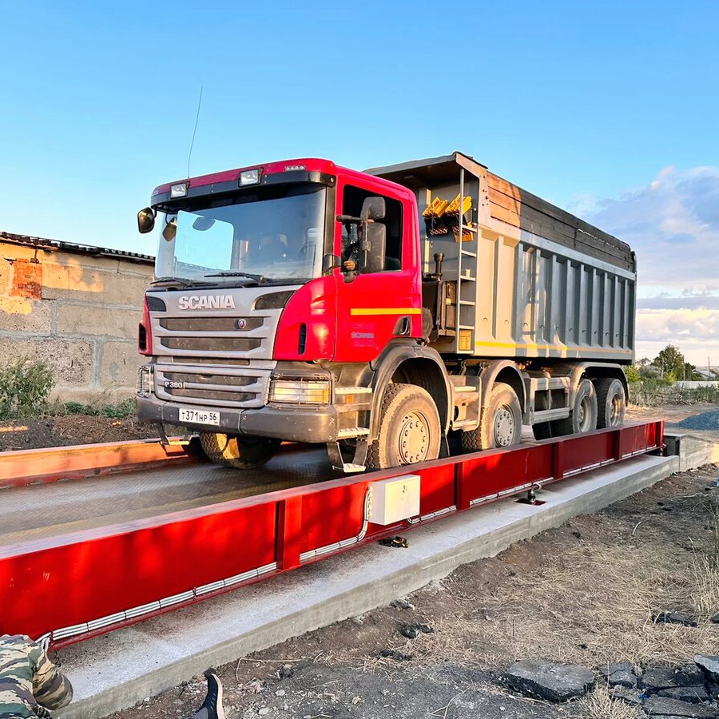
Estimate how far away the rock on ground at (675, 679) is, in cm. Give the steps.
Edges: (639, 680), (704, 677)
Physical span ≈ 33.0 cm
Span in the image = √((704 − 639)² + (680 − 677)²) = 65 px
Focal length ≈ 660 px
Distance = focal length × physical span / span in the image = 660 × 33.0 / 65 = 335.1 cm
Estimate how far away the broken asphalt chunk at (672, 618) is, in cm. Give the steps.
Edges: (652, 618), (697, 622)
Physical span ≈ 28.1 cm
Span in the image = √((697 − 652)² + (622 − 618)²) = 45 px
Distance = focal length × physical span / span in the image = 660 × 28.1 / 45 = 412.1 cm
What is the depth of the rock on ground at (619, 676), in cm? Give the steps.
Edges: (601, 674), (637, 674)
Physical span ≈ 18.1 cm
Span in the image = 637 − 601 = 36 px
Distance = focal length × physical span / span in the image = 660 × 18.1 / 36 = 331.8 cm
